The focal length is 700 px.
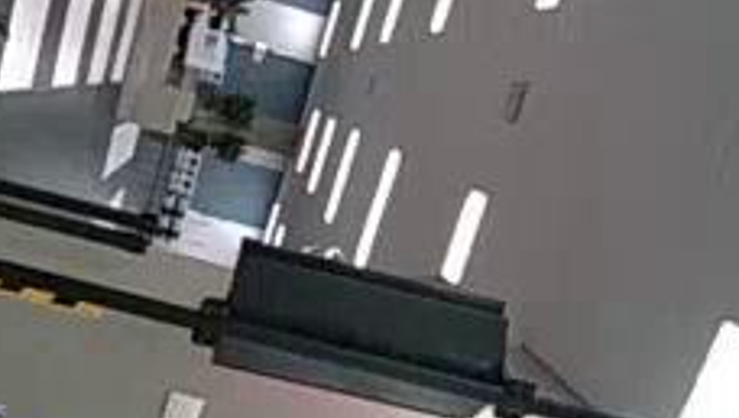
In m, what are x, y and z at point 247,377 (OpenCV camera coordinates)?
(-0.423, 0.585, 2.387)

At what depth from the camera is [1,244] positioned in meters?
2.280

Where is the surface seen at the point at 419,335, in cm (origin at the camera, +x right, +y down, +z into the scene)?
(11.7, 31.2, 176.8)

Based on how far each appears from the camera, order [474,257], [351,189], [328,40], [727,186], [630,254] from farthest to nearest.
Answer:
[328,40]
[351,189]
[474,257]
[630,254]
[727,186]

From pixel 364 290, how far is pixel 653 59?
1979mm

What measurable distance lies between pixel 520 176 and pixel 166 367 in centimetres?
237.3

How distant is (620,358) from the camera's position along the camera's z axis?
2.783m

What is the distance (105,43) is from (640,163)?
11.678 feet

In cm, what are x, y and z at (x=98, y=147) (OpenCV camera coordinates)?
(-225.5, -51.9, 559.4)

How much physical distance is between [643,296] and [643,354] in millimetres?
220

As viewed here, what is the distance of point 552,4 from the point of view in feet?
13.857

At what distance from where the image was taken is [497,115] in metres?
4.556

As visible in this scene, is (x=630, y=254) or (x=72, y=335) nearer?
(x=72, y=335)

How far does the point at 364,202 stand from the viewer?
7172 mm

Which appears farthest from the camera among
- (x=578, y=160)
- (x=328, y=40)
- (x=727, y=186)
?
(x=328, y=40)

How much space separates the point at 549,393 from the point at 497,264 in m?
1.120

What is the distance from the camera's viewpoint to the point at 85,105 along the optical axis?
15.259 ft

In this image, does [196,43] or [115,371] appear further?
[196,43]

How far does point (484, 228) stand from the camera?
425.7cm

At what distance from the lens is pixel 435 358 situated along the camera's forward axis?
1.764 metres

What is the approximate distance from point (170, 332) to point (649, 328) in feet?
5.573

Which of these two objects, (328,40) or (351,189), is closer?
(351,189)

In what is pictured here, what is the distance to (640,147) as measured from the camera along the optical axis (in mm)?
3049
